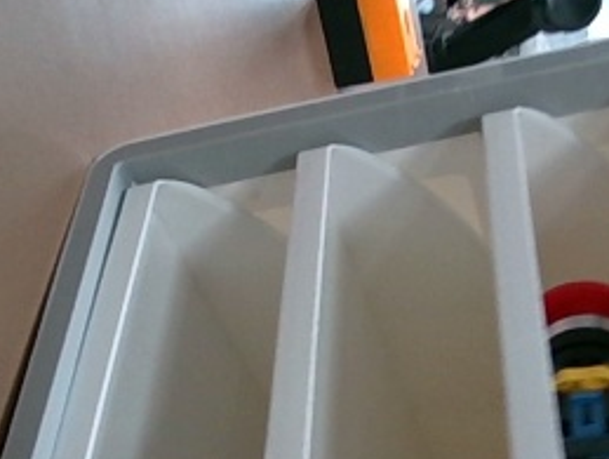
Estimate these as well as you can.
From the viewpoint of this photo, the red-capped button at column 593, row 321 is 25.9 cm away.
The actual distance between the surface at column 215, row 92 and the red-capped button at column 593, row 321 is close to 29.7 cm.
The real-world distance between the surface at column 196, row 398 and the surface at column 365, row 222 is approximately 9.1 cm.
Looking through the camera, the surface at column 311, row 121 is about 33.5 cm away.
